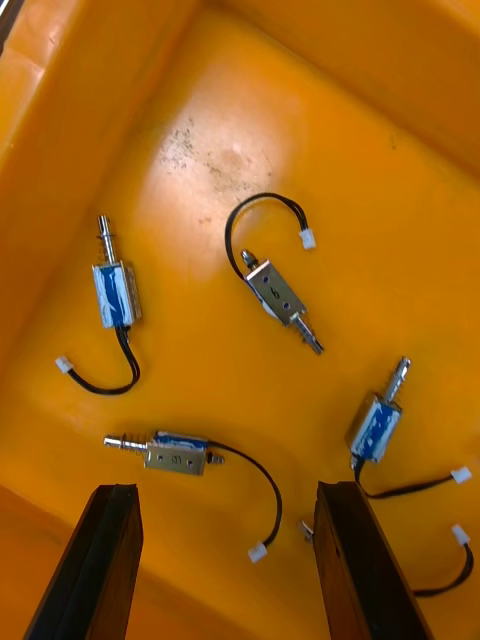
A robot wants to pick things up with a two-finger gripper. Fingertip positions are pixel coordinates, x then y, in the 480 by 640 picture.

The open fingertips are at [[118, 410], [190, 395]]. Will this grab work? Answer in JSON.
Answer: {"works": false, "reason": "misses"}

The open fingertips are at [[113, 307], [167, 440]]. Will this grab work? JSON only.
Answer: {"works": false, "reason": "finger_hits_object"}

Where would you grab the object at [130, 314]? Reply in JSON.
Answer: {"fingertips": [[91, 333], [166, 318]]}

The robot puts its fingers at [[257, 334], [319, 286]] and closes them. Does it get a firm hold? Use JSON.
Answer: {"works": true}

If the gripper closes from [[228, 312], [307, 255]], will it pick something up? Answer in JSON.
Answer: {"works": true}

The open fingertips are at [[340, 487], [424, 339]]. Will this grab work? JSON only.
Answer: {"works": true}

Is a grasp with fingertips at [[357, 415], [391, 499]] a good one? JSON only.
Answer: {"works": false, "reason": "finger_hits_object"}

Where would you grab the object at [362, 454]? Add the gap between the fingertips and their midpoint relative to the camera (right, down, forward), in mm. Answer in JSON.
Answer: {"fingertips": [[340, 397], [409, 427]], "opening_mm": 39, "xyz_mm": [73, 52, 197]}

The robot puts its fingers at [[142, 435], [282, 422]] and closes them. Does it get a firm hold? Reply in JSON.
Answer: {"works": false, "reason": "finger_hits_object"}

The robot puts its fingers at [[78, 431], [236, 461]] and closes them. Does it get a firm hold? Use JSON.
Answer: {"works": true}

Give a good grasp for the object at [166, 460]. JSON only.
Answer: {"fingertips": [[154, 477], [160, 412]]}

